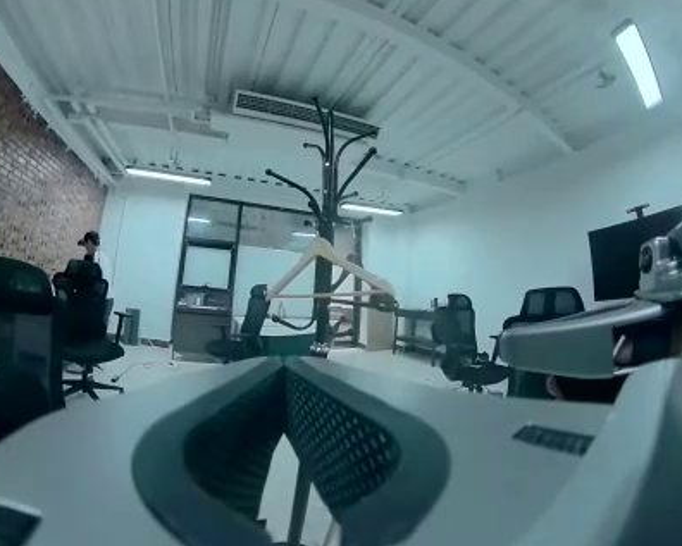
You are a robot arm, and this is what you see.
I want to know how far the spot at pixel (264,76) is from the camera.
about 257.2 cm

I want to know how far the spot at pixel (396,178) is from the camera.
about 503.3 cm

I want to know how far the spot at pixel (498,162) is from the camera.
about 477.0 cm

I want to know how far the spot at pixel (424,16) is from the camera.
about 184.3 cm

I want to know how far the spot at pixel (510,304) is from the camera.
about 494.6 cm

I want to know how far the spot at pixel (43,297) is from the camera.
about 69.4 cm

